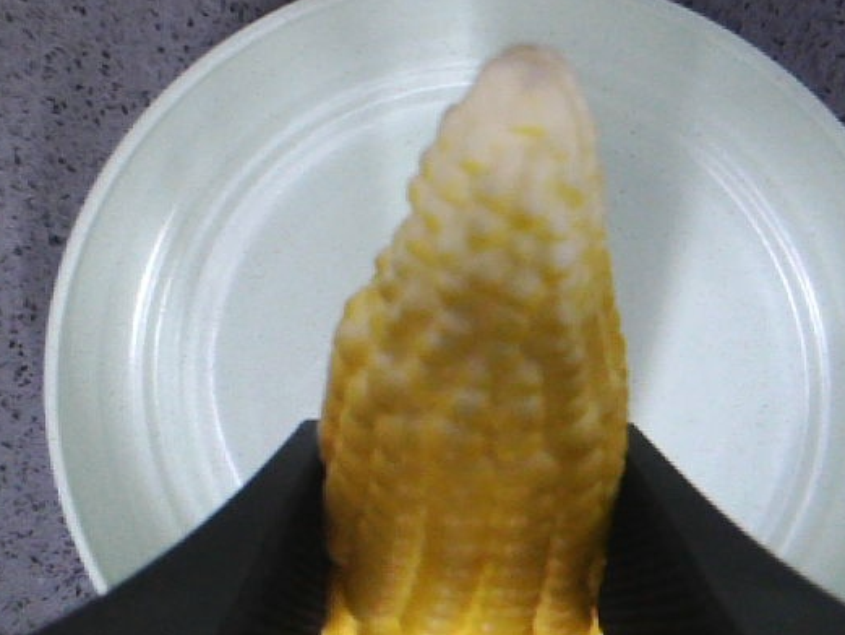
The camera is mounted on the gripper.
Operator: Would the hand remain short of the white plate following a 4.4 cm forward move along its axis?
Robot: Yes
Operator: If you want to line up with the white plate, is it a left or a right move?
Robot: right
